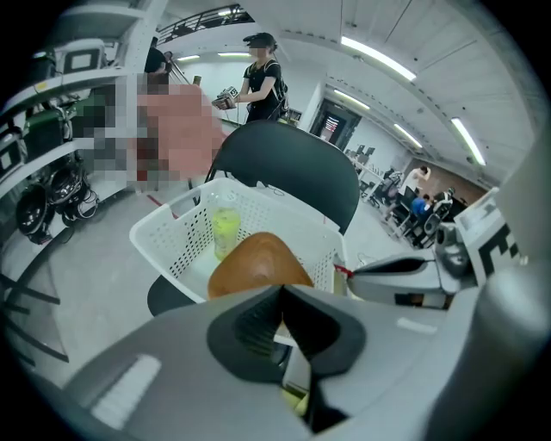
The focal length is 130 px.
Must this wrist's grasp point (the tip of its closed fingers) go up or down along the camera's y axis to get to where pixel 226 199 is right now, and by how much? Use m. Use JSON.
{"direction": "up", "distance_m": 0.095}

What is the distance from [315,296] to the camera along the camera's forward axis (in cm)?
7.6

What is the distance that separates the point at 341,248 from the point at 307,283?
12.1 centimetres

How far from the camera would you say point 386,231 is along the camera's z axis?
2.153 meters

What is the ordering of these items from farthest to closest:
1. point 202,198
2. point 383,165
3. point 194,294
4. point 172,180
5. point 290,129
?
1. point 383,165
2. point 172,180
3. point 290,129
4. point 202,198
5. point 194,294

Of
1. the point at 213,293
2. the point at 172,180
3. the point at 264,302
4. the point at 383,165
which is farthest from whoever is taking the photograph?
the point at 383,165

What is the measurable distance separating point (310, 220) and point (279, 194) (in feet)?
4.544

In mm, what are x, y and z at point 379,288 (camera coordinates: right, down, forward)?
(99, 68, 102)

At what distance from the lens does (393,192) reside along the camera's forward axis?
9.027 feet

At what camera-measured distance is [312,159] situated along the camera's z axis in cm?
32.7

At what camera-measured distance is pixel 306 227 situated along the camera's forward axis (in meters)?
0.321

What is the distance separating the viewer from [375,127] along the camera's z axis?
3.696 m

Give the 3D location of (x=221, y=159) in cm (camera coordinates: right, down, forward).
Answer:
(-16.6, -17.4, 33.4)

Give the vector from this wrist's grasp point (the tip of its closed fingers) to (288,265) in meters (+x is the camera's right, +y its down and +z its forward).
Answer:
(0.018, 0.074, 0.244)

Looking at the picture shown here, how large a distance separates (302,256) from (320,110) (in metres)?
6.392

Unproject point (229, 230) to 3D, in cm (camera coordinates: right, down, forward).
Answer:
(-10.9, 2.2, 27.2)

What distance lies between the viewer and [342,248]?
267 mm

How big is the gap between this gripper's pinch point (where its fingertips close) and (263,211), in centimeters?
24.0

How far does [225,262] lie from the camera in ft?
1.011

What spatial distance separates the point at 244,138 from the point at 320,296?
1.286 ft

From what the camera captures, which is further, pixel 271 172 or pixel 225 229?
pixel 271 172

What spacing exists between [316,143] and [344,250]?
0.936ft

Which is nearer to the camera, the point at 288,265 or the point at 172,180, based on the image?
the point at 288,265

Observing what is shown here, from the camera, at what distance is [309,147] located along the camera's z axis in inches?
12.66

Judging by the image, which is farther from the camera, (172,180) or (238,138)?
(172,180)

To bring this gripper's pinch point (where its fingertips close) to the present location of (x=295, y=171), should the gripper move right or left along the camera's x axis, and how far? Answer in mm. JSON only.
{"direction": "right", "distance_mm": 36}

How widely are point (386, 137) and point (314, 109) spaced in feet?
10.036
